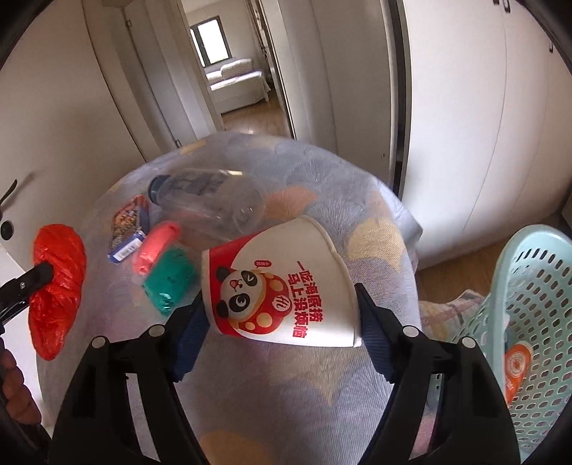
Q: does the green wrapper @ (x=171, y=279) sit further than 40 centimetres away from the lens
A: no
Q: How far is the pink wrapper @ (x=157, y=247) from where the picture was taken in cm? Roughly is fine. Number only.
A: 18
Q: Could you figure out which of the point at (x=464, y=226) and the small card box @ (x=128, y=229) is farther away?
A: point at (x=464, y=226)
